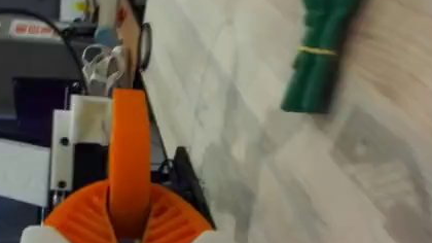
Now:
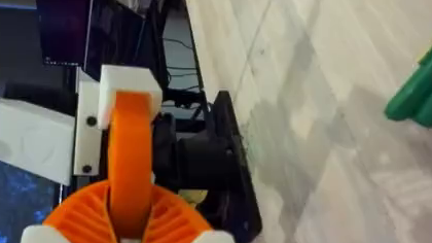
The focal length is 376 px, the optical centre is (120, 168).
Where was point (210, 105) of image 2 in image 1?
[171, 161]
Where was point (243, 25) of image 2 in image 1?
[189, 91]
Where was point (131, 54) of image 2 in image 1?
hidden
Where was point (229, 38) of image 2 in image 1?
[181, 105]
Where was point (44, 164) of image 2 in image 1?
[23, 192]
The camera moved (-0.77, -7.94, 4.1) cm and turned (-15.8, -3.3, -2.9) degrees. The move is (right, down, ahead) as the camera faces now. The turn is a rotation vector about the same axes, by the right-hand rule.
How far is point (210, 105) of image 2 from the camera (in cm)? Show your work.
Same point in image 1: (171, 161)
Lens distortion: small
With the camera's turn undone = (171, 161) rotated by (15.8, 3.3, 2.9) degrees = (199, 57)
Shift in y = 57 - 105 = -48 px
Pixels from centre = 57 - 168 = -111 px
Depth = (focal length × move down - pixels from centre × move ahead) / shift = (376 × (-7.94) - (-111) × 4.1) / (-48) = (-2985.44 - (-455.1)) / (-48) = -2530.34 / (-48) = 52.7 cm
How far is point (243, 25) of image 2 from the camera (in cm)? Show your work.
Same point in image 1: (189, 91)
Lens distortion: small
With the camera's turn undone = (189, 91) rotated by (15.8, 3.3, 2.9) degrees = (227, -24)
Shift in y = -24 - 25 = -49 px
Pixels from centre = -24 - 168 = -192 px
Depth = (focal length × move down - pixels from centre × move ahead) / shift = (376 × (-7.94) - (-192) × 4.1) / (-49) = (-2985.44 - (-787.2)) / (-49) = -2198.24 / (-49) = 44.9 cm
